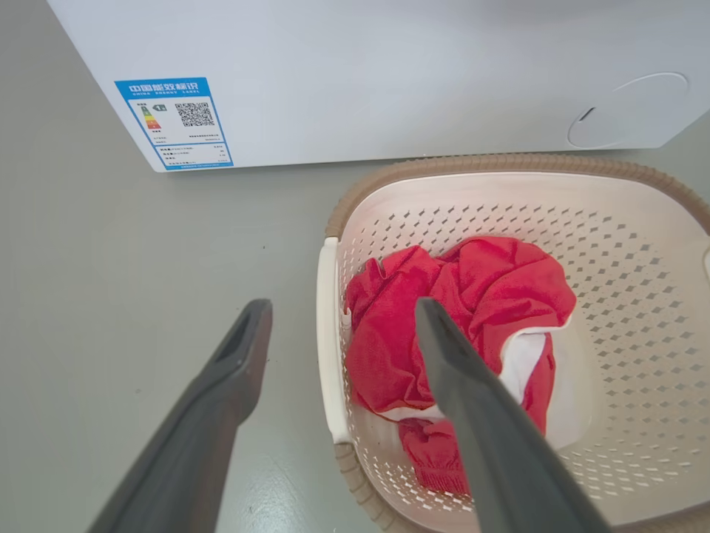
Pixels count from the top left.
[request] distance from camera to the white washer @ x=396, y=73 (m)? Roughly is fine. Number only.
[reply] 0.28
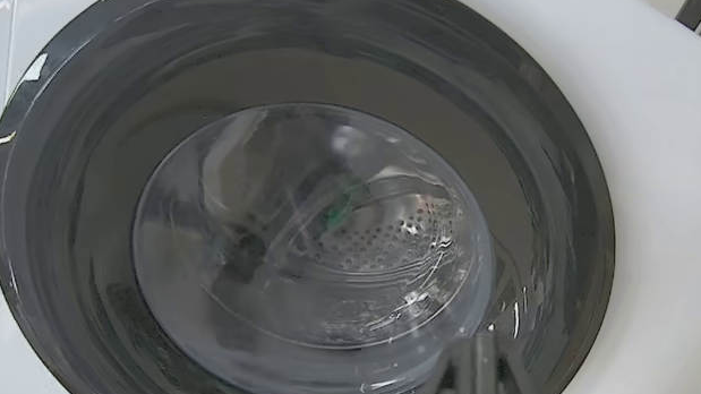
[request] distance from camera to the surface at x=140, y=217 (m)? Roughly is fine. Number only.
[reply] 0.48
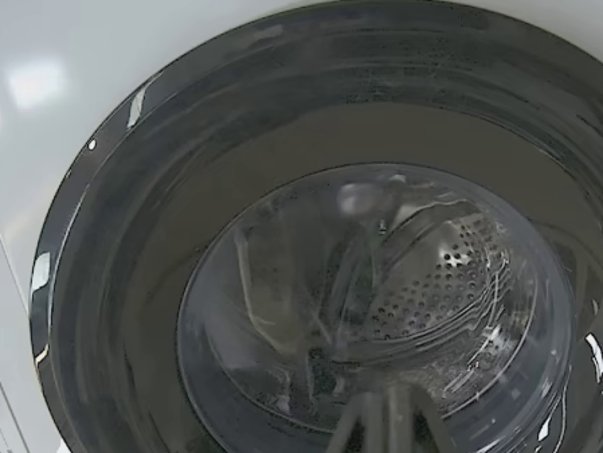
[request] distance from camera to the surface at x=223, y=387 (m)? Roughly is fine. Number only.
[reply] 0.52
